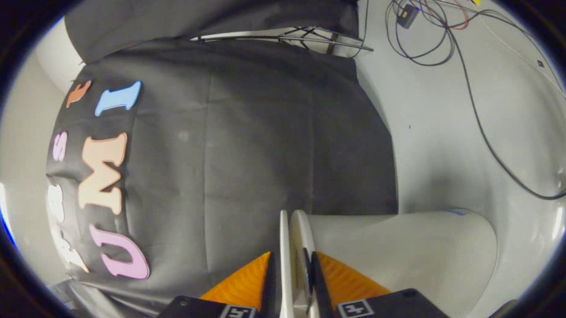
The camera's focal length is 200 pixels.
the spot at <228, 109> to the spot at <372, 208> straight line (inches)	20.4
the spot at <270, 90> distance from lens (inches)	21.0
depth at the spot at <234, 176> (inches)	20.2
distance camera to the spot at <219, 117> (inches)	20.9
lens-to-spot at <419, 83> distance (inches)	14.2
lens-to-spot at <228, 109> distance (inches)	20.9
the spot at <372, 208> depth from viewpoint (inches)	19.1
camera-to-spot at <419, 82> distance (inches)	14.0
